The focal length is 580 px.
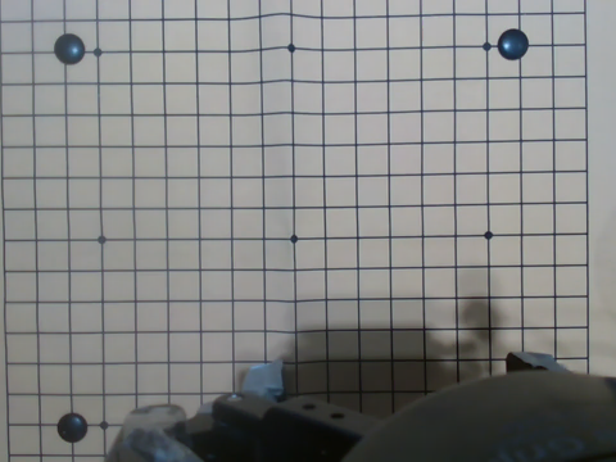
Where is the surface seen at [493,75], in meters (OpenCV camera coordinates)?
(0.133, -0.112, 0.425)

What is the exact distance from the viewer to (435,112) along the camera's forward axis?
16.70 inches

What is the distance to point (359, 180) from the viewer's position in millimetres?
424

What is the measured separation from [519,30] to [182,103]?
247 millimetres

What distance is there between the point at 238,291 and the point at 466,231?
17.2 cm

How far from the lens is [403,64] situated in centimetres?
42.3

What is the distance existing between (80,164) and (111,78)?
66 millimetres

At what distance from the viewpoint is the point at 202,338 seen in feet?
1.392

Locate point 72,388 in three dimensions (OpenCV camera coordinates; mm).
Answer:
(-173, 116, 423)

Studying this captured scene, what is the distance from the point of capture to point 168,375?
16.71 inches

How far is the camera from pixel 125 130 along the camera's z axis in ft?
1.377

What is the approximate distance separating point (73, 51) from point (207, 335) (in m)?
0.227

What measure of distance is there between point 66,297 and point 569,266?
0.367 m

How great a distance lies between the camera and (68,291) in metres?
0.422

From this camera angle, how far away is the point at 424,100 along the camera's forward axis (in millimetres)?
424

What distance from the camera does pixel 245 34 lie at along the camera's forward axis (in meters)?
0.420

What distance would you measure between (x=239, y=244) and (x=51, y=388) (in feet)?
0.570

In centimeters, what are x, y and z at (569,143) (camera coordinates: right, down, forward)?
(18.8, -6.3, 42.7)
